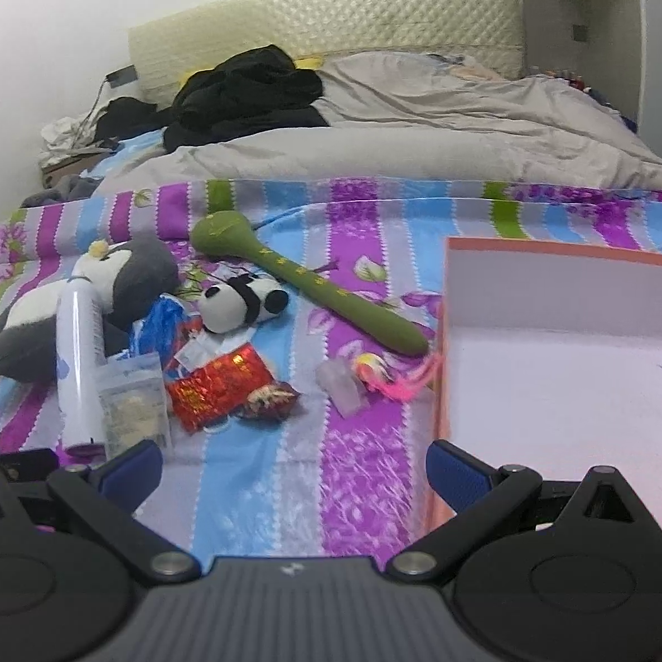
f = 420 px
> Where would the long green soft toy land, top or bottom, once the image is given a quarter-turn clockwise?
top
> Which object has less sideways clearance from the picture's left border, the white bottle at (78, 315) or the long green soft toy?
the white bottle
